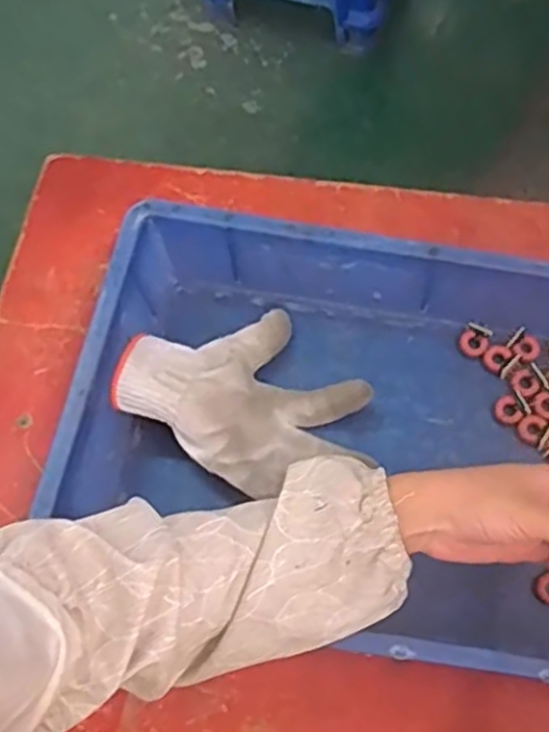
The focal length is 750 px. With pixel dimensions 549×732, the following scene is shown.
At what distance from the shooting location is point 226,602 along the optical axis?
0.395 m

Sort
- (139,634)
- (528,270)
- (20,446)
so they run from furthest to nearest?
(20,446)
(528,270)
(139,634)

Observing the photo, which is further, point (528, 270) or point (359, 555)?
point (528, 270)

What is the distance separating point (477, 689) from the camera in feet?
1.523

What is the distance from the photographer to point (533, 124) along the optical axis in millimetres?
1559

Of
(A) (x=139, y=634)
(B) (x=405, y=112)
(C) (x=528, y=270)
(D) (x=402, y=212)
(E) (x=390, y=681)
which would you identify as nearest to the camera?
(A) (x=139, y=634)

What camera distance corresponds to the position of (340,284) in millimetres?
590

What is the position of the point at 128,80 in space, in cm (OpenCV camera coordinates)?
(-29.2, -58.6, 175.5)

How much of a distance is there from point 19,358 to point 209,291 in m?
0.155

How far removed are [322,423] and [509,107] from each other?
1.300m

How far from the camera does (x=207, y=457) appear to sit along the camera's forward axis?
0.512 meters

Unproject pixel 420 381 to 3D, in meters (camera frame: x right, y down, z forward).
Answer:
(0.114, 0.014, 0.573)

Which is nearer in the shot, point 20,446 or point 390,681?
point 390,681

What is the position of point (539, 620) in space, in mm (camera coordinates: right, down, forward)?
(183, 176, 481)

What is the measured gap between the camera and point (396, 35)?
1.730m

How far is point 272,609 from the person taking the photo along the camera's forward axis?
1.297 ft

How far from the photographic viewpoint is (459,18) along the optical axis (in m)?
1.694

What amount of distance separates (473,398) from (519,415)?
38 mm

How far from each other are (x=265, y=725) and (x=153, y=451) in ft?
0.689

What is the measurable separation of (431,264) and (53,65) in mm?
1479

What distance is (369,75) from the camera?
169.3 cm

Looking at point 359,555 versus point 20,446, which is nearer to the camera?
point 359,555

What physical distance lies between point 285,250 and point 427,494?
0.772 ft
